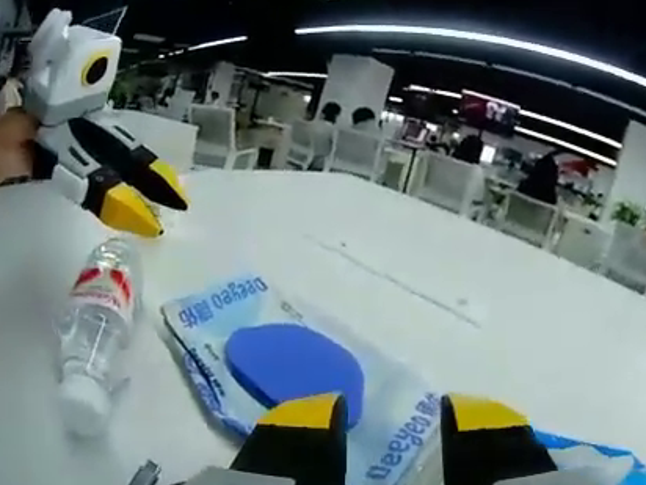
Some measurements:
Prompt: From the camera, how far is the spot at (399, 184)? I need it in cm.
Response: Looks like 285.6 cm.

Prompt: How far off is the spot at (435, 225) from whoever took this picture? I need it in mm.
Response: Close to 851 mm.

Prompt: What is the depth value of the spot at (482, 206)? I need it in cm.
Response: It's 255.3 cm away.

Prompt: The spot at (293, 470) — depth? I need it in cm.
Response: Roughly 6.6 cm from the viewpoint.

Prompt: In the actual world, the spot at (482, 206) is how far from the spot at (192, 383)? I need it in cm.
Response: About 276.9 cm, straight-line.

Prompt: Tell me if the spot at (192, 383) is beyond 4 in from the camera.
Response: yes

